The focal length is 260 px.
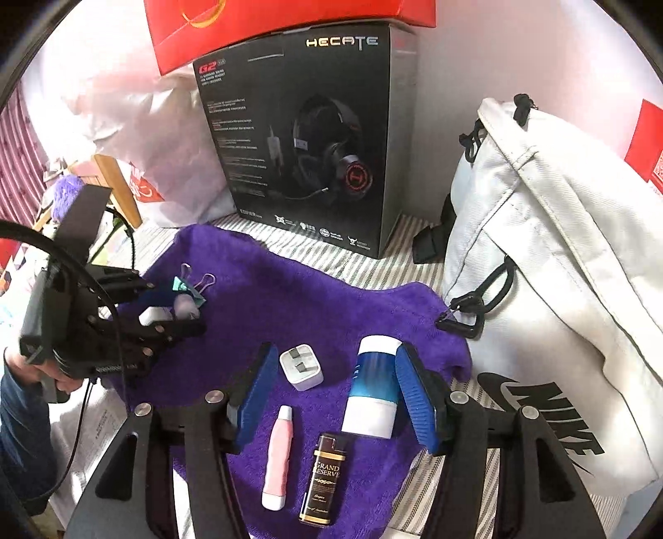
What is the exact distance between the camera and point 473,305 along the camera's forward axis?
0.451ft

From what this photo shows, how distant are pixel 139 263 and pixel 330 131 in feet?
1.128

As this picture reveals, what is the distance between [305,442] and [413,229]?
0.268 m

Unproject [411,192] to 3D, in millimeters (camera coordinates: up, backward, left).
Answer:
(114, -299, -95)

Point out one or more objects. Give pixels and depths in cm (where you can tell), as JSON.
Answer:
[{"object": "striped bedsheet", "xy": [373, 270], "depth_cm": 27.4}, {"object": "white backpack", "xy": [560, 270]}, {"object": "purple towel", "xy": [290, 307], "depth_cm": 24.2}, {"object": "headset box", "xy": [315, 137], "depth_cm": 19.3}, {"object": "white charger plug", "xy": [301, 367], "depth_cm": 18.0}]

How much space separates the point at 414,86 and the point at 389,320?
0.222m

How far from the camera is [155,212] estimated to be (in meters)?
0.298

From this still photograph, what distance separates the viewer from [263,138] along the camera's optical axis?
215 mm

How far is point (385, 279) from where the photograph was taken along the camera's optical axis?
0.871ft

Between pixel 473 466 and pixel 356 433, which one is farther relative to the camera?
pixel 356 433

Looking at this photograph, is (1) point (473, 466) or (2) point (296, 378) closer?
(1) point (473, 466)

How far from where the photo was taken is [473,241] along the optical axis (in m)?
0.137

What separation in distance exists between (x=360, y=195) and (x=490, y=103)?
141mm

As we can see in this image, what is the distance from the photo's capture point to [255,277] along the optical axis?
258mm

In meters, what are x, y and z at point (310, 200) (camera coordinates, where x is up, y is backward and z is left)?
(0.085, -0.257, 0.027)

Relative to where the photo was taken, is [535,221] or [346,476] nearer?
[535,221]

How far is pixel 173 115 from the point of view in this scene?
0.206 metres

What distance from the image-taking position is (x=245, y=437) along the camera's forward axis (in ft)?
0.221
